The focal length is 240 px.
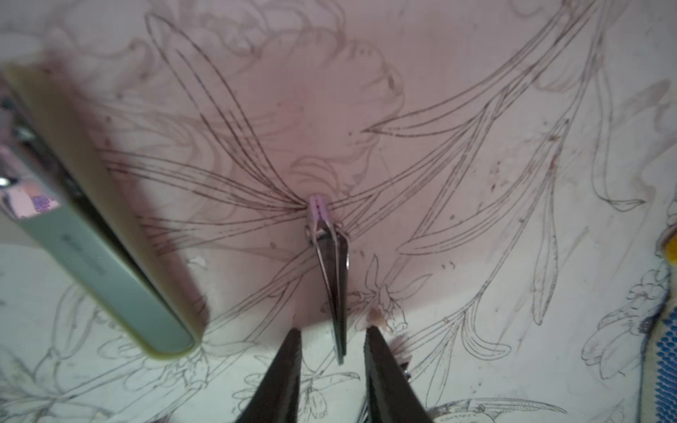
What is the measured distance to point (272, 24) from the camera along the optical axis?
0.214 feet

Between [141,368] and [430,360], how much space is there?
0.12 meters

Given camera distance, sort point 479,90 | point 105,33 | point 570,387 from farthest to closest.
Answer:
point 570,387
point 479,90
point 105,33

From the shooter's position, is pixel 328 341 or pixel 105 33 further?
pixel 328 341

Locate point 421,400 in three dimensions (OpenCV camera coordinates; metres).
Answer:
(0.046, 0.094, 0.123)

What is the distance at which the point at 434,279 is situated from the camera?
10.1 centimetres

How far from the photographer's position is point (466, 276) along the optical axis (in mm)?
104

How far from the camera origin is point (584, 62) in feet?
0.28

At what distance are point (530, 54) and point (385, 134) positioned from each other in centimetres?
5.7

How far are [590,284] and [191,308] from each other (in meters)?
0.19

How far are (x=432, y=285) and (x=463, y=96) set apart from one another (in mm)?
70

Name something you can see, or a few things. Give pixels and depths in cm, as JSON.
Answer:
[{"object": "table", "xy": [476, 110], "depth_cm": 8.3}]

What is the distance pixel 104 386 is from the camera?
0.287 ft

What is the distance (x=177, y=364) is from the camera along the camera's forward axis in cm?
9.0

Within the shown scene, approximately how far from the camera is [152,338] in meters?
0.08

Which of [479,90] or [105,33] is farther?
[479,90]

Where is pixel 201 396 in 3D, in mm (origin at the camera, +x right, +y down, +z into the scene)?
(-54, 72, 97)

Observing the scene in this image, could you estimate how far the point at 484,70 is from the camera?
0.08 metres
